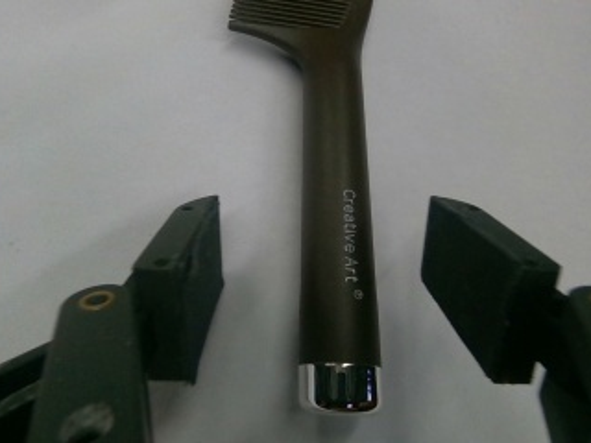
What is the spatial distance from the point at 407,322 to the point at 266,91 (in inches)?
3.40

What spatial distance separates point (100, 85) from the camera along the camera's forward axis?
0.395 ft

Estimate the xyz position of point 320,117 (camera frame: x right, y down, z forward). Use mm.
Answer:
(7, -31, 119)

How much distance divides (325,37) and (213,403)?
0.381 ft

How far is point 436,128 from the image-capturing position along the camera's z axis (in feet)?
0.487

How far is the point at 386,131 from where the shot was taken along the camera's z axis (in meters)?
0.142

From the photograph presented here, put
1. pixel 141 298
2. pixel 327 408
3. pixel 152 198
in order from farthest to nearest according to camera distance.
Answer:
1. pixel 152 198
2. pixel 327 408
3. pixel 141 298

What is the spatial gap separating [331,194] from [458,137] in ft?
0.235

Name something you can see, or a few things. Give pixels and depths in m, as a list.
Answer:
- brush [338,229]: 0.101 m

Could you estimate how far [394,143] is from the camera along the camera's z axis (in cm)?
14.1

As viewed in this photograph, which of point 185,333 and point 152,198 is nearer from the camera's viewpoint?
point 185,333

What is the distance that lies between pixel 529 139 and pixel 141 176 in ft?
0.473

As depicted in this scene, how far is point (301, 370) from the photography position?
0.301 ft

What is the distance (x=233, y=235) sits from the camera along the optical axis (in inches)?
4.50

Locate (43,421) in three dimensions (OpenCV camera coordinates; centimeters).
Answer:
(-2.7, 2.2, 4.2)

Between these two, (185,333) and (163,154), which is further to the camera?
(163,154)

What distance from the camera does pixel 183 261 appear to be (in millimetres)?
68

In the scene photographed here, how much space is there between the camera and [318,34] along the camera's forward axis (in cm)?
13.5
